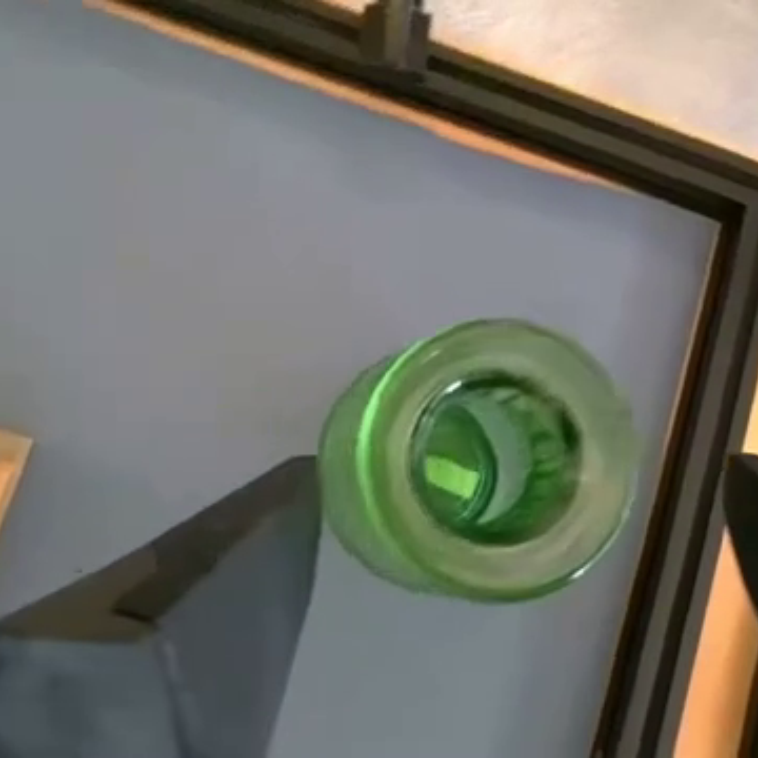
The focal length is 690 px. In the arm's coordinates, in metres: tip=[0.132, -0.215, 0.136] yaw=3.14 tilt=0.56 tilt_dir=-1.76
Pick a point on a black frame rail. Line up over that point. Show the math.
Black frame rail: pixel (371, 49)
Where the gripper would land: (488, 495)
Offset right in the picture: about -0.026 m
Offset up in the picture: about 0.162 m
Picture right, in the arm's axes = (cos(yaw), sin(yaw)) = (cos(3.14), sin(3.14)) = (-1.000, 0.002)
Picture up, in the arm's axes = (-sin(yaw), cos(yaw)) = (-0.002, -1.000)
Move = offset right * picture right + offset up * picture up = -0.026 * (-1.000, 0.002) + 0.162 * (-0.002, -1.000) = (0.026, -0.162) m
Goal = tip + move = (0.132, -0.215) + (0.026, -0.162) = (0.158, -0.377) m
Distance to move = sqrt(0.026^2 + (-0.162)^2) = 0.164 m
Already lined up (within 0.02 m)? 0.164 >= 0.02, so no
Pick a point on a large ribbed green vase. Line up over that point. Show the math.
Large ribbed green vase: pixel (479, 407)
Where the gripper would land: (488, 495)
Offset right in the picture: about -0.002 m
Offset up in the picture: about 0.018 m
Picture right, in the arm's axes = (cos(yaw), sin(yaw)) = (cos(3.14), sin(3.14)) = (-1.000, 0.002)
Picture up, in the arm's axes = (-sin(yaw), cos(yaw)) = (-0.002, -1.000)
Move = offset right * picture right + offset up * picture up = -0.002 * (-1.000, 0.002) + 0.018 * (-0.002, -1.000) = (0.002, -0.018) m
Goal = tip + move = (0.132, -0.215) + (0.002, -0.018) = (0.134, -0.233) m
Distance to move = sqrt(0.002^2 + (-0.018)^2) = 0.018 m
Already lined up (within 0.02 m)? 0.018 < 0.02, so yes
